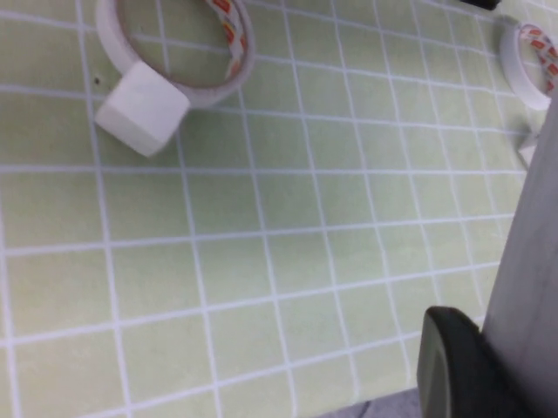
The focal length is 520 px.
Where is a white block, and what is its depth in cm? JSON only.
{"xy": [142, 112], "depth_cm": 27.1}
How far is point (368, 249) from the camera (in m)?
0.41
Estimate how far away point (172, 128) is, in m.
0.28
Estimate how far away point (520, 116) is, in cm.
55.7
